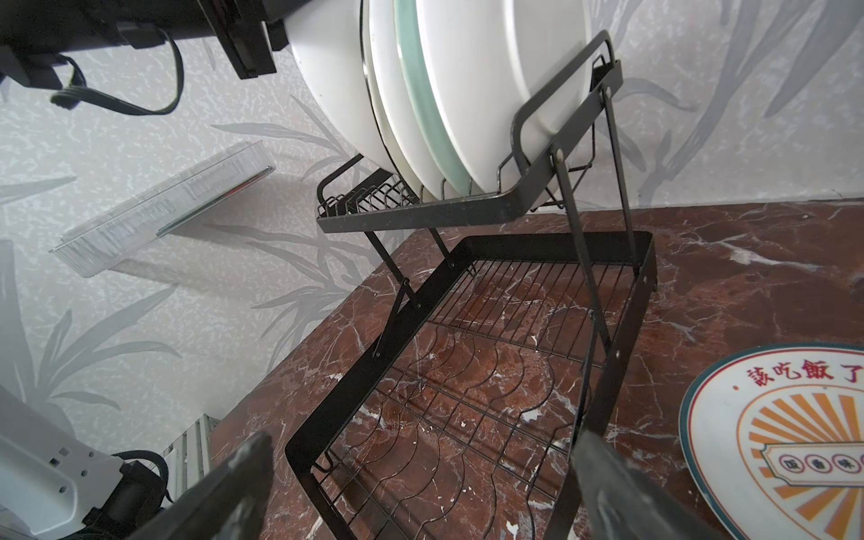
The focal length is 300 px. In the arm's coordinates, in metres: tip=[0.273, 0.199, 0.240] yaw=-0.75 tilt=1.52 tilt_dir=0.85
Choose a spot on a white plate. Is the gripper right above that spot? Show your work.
White plate: at (496, 46)
Spot straight below the gripper: below the picture
Gap right in the picture ≈ 0.083 m
Gap up in the picture ≈ 0.138 m
Picture right, in the arm's axes = (cos(yaw), sin(yaw)) = (cos(-0.75), sin(-0.75)) = (0.732, -0.682)
Picture up, in the arm's axes = (-sin(yaw), cos(yaw)) = (0.682, 0.732)
Move = gap right × picture right + gap up × picture up = 0.083 × (0.732, -0.682) + 0.138 × (0.682, 0.732) = (0.155, 0.044) m
Goal = tip + move = (0.273, 0.199) + (0.155, 0.044) = (0.428, 0.243) m
Distance to move = √(0.155² + 0.044²) = 0.161 m
Lined up (within 0.02 m)? 0.161 ≥ 0.02, so no
